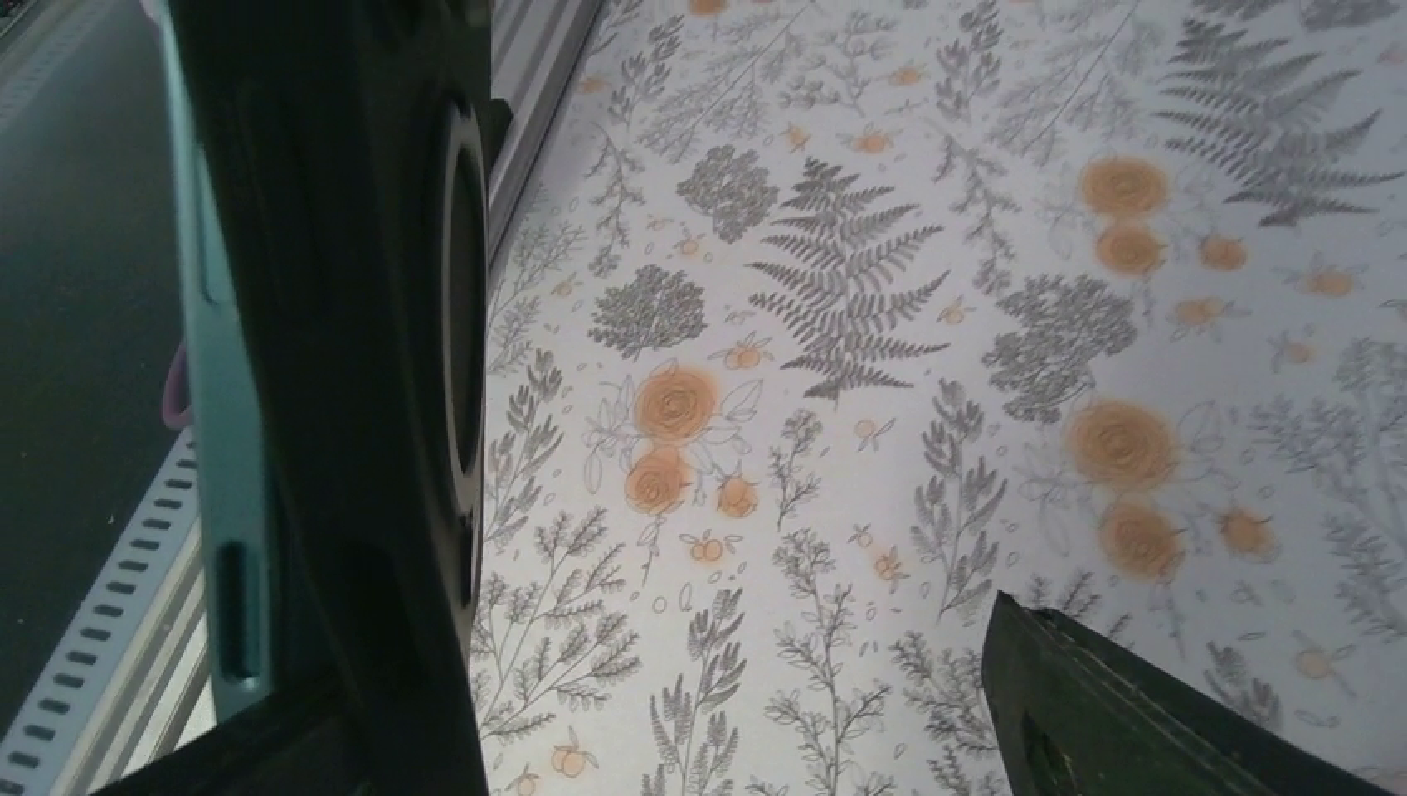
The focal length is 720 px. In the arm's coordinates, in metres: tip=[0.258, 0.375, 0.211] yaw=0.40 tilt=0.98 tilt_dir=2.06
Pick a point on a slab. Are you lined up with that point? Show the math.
Slab: at (331, 383)
Spot straight below the gripper: (796, 764)
Offset right in the image ≈ -0.024 m
Offset up in the image ≈ 0.012 m
Image right, in the arm's axes = (cos(yaw), sin(yaw)) = (cos(0.40), sin(0.40)) = (0.921, 0.389)
Image up, in the arm's axes = (-sin(yaw), cos(yaw)) = (-0.389, 0.921)
Move = offset right × image right + offset up × image up = -0.024 × (0.921, 0.389) + 0.012 × (-0.389, 0.921) = (-0.027, 0.002) m
New position = tip + move = (0.258, 0.375) + (-0.027, 0.002) = (0.231, 0.377) m
Length of the move = √((-0.027)² + 0.002²) = 0.027 m
Lined up (within 0.02 m)? 0.027 ≥ 0.02, so no
